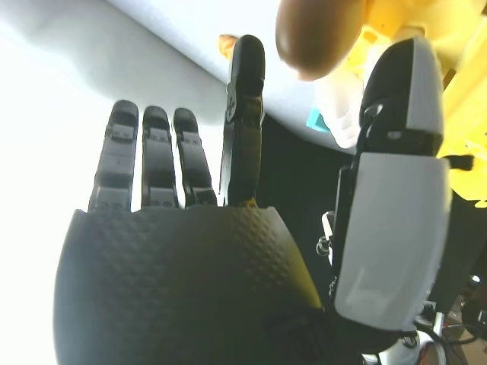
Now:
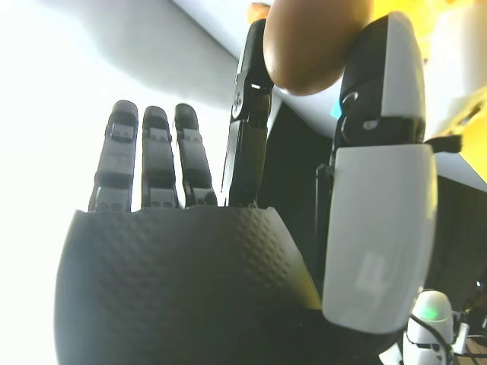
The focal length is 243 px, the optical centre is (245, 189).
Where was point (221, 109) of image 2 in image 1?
[204, 124]
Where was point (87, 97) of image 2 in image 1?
[78, 123]
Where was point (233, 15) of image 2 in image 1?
[207, 43]
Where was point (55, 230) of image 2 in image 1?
[53, 245]
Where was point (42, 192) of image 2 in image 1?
[39, 210]
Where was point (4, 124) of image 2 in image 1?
[4, 151]
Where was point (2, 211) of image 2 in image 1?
[3, 230]
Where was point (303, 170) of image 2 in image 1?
[292, 177]
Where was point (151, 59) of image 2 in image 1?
[135, 85]
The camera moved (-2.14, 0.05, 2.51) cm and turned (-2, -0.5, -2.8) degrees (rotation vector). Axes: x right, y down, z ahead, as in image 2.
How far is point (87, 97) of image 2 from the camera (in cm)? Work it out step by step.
Match in image 1: (78, 123)
Lens distortion: too large to triangulate
Depth ≈ 25.3 cm
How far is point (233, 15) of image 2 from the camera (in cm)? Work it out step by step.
Match in image 1: (207, 43)
Lens distortion: too large to triangulate
Depth ≈ 25.4 cm
